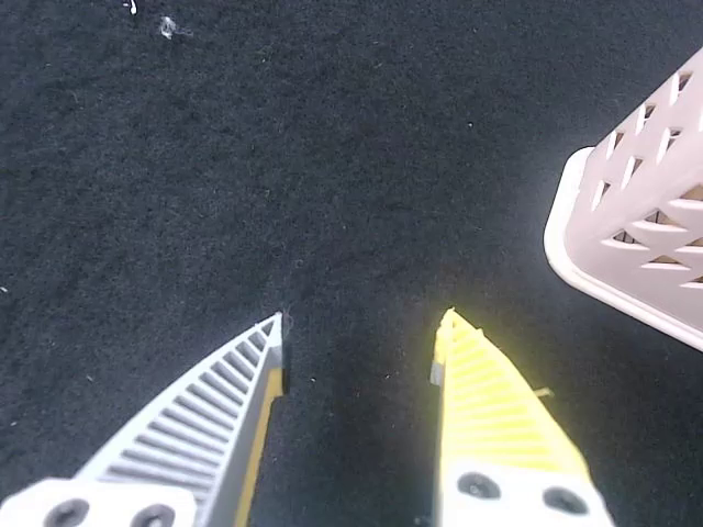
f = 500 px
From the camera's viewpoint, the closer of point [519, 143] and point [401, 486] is point [401, 486].
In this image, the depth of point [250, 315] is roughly 17.1 cm.
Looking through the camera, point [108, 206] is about 17.5 cm away.
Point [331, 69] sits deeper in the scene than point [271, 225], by 3.2 cm.
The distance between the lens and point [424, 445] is 16.7 cm.
